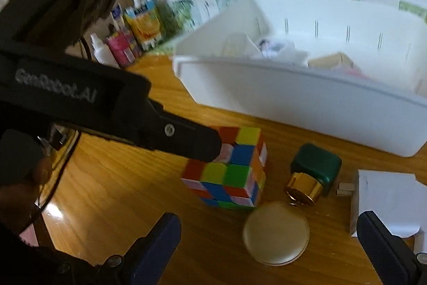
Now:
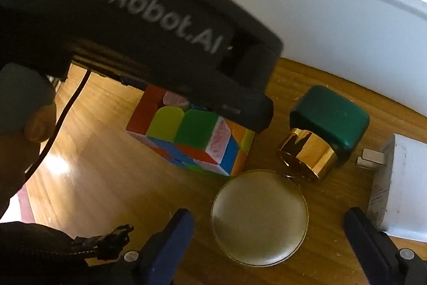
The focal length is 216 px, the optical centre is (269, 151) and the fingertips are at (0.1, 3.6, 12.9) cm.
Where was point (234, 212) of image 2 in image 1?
[257, 231]
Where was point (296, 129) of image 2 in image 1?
[295, 173]
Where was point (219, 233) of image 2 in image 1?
[248, 246]
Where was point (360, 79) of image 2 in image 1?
[339, 134]
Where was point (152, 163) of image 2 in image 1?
[185, 203]
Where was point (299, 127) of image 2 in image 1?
[297, 171]
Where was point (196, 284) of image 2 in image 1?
out of view
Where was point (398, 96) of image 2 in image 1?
[365, 142]
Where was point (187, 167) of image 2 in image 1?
[218, 204]
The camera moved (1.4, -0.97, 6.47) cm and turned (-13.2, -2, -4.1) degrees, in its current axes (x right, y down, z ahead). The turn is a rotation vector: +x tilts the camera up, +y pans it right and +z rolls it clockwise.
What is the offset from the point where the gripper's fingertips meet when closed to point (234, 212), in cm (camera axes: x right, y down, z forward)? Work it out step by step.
Same point in image 1: (257, 231)
Lens distortion: too large to triangulate
Estimated depth ~ 11.6 cm
Right of the camera ~ -2.0 cm
Down from the camera ~ 3.4 cm
Offset = (right, down, depth) - fingertips = (-2.0, 3.4, 11.6) - (0.1, 3.6, 12.9) = (-2.1, -0.2, -1.3) cm
Between the fingers? maybe
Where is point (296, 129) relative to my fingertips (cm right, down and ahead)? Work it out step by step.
Same point in image 1: (295, 173)
Lens distortion: small
With the camera's turn undone = (295, 173) rotated by (13.2, 2, 4.1) degrees = (303, 125)
Parallax in x = 303 - 296 = 7 px, too small to triangulate
Estimated depth ~ 11.2 cm
Right of the camera = (x - centre x) * depth / focal length = (296 - 269) * 11.2 / 216 = 1.4 cm
Down from the camera = (y - centre y) * depth / focal length = (129 - 151) * 11.2 / 216 = -1.1 cm
Offset = (right, down, depth) - fingertips = (1.4, -1.1, 11.2) - (0.1, 3.6, 12.9) = (1.3, -4.7, -1.7) cm
Between the fingers? no
